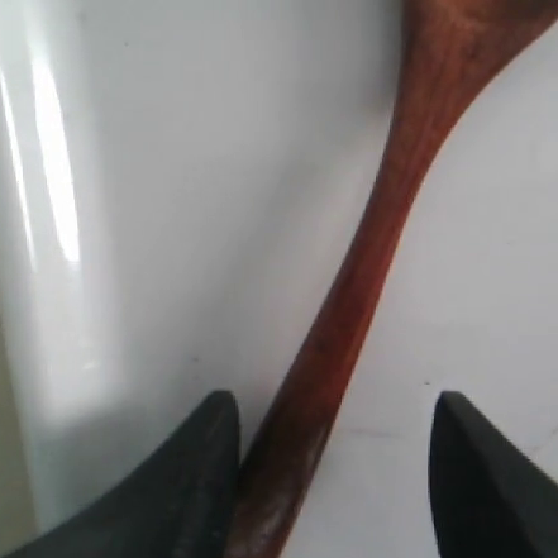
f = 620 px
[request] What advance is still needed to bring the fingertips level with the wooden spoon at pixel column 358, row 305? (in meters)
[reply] Still 0.007 m.
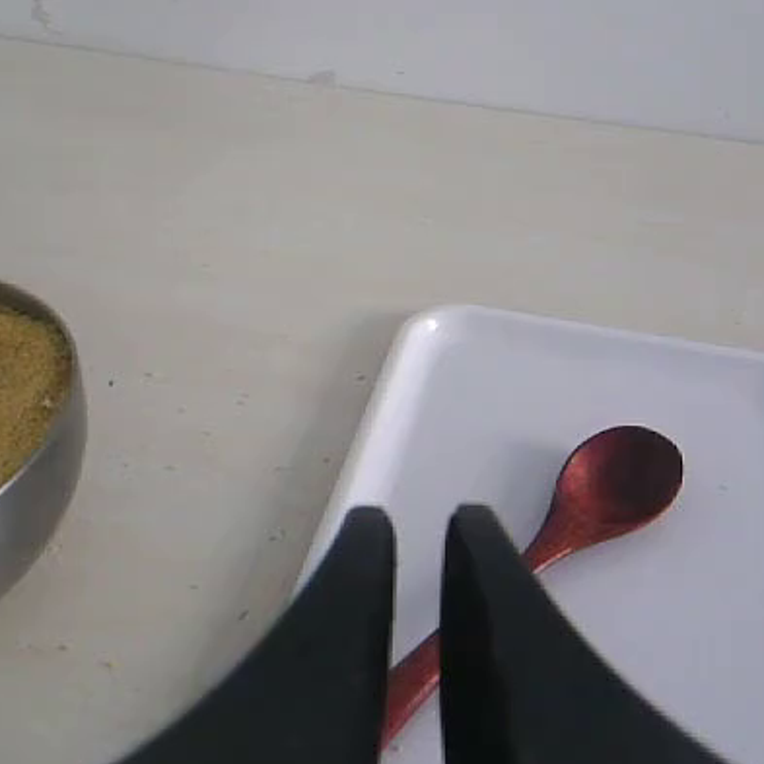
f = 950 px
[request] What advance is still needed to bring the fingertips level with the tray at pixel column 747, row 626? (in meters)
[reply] Still 0.168 m.
